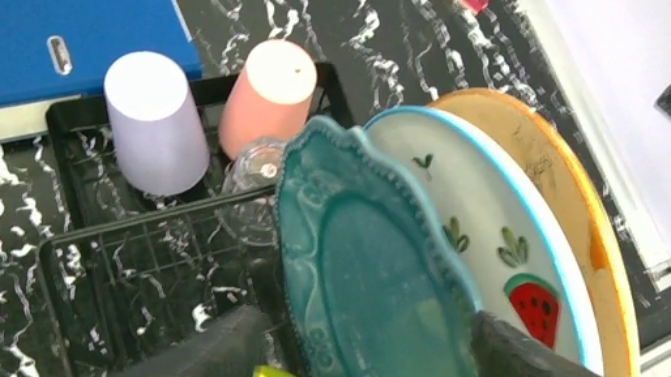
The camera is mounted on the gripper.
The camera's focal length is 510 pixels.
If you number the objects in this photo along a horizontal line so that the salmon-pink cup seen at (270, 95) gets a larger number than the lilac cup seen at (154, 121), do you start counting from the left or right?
left

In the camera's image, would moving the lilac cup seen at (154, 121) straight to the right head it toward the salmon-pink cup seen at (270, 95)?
yes

